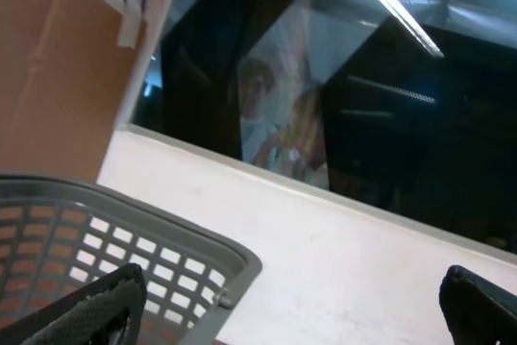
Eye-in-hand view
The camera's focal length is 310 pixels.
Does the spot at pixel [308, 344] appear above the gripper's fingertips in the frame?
No.

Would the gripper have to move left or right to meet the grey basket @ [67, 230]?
Left.

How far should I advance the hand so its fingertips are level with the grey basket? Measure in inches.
10.2 in.

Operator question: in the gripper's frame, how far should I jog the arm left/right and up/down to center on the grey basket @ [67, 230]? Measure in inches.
Left: 11.5 in; down: 6.9 in.

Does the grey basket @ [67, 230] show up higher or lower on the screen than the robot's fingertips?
Higher.

